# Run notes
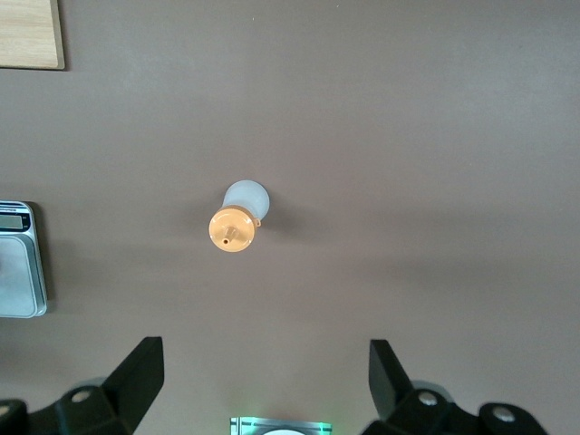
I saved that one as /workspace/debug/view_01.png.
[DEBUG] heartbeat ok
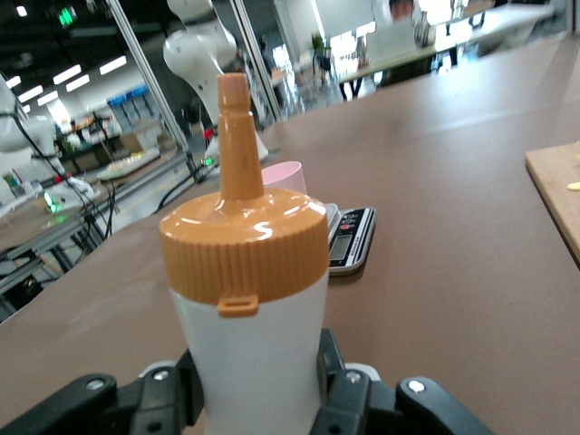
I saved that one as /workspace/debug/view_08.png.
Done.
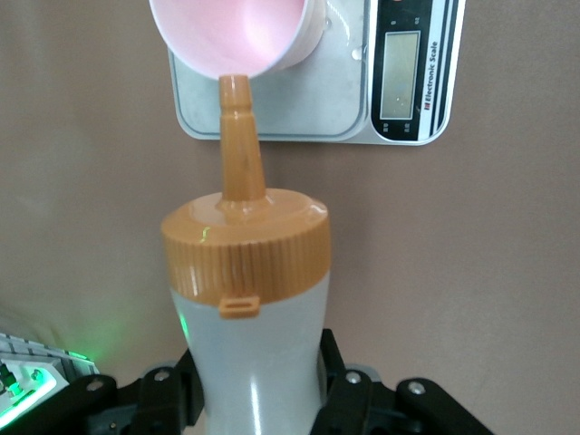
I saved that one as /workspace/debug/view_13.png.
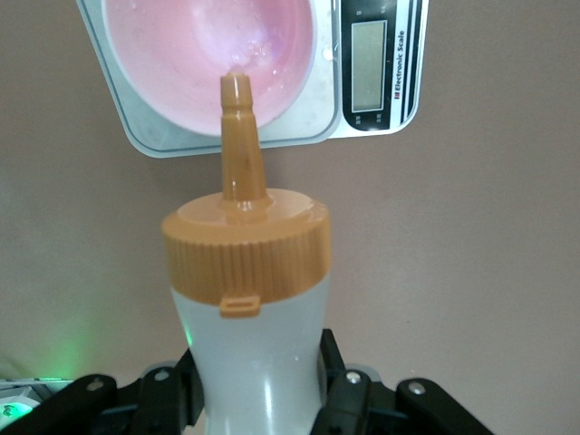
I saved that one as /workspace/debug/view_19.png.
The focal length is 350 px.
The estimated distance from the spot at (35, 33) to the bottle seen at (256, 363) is 10.6 inches.
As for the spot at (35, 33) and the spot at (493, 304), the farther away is the spot at (493, 304).
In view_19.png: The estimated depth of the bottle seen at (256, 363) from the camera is 3.9 inches.
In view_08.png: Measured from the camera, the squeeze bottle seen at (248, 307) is 3.3 inches away.
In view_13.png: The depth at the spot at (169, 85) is 12.0 inches.
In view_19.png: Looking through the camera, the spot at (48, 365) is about 17.8 inches away.
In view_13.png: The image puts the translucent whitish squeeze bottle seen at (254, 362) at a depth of 3.7 inches.
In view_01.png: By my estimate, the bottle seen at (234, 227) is 15.7 inches from the camera.
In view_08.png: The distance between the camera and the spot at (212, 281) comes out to 3.3 inches.
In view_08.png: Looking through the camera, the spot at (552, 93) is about 29.3 inches away.
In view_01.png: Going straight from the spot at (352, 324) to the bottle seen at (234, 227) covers 12.6 inches.
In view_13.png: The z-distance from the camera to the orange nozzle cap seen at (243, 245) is 3.1 inches.
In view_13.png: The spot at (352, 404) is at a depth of 3.9 inches.
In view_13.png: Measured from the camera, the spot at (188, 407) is 4.8 inches away.
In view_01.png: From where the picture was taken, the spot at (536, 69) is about 19.4 inches away.
